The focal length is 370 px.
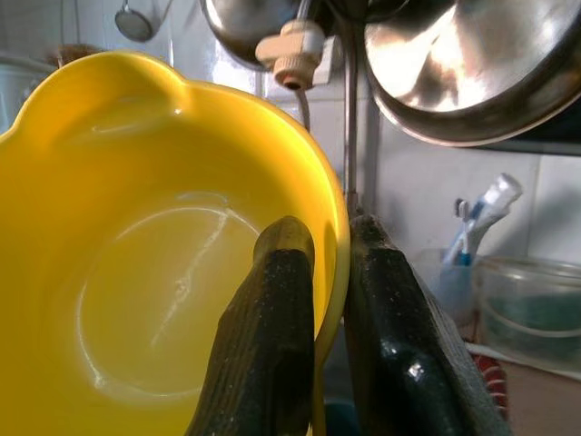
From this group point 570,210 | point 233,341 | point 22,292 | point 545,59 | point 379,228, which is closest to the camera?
point 233,341

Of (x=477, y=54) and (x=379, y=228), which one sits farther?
(x=477, y=54)

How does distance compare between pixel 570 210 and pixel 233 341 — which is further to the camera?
pixel 570 210

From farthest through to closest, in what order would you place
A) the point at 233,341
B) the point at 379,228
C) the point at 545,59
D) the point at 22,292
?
1. the point at 545,59
2. the point at 22,292
3. the point at 379,228
4. the point at 233,341

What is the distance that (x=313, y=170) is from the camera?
9.5cm

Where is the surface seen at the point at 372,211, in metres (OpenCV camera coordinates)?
(0.117, -0.002, 0.524)

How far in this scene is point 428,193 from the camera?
48.4 cm

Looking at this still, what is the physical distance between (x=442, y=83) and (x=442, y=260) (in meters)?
0.201

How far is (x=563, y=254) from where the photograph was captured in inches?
16.77

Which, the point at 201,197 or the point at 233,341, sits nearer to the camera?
the point at 233,341

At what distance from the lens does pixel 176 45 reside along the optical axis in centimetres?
64.8

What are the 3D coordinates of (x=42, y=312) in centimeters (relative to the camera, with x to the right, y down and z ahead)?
(-9.6, 3.8, 14.0)

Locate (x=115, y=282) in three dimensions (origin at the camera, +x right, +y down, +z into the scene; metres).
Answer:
(-0.071, 0.028, 0.148)

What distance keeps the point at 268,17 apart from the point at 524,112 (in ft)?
0.961

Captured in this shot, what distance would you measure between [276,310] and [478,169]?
1.511 feet

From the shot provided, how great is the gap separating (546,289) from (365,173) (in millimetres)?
257

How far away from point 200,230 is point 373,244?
0.090 metres

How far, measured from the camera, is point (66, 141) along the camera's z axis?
131mm

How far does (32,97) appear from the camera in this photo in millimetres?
117

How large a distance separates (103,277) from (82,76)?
7.7cm

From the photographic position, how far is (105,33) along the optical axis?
70.8 cm

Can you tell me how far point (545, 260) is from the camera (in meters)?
0.434

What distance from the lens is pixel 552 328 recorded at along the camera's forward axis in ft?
1.117
